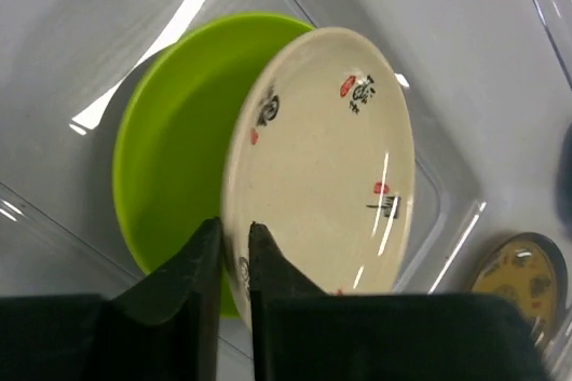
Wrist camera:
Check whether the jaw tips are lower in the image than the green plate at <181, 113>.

Yes.

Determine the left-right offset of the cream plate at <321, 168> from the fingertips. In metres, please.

Right by 0.04m.

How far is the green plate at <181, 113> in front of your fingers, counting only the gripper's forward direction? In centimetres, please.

7cm.

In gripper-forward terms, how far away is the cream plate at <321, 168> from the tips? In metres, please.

0.05m.

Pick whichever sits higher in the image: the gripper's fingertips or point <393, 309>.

The gripper's fingertips.

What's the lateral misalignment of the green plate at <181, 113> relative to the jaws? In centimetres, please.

Left by 3cm.

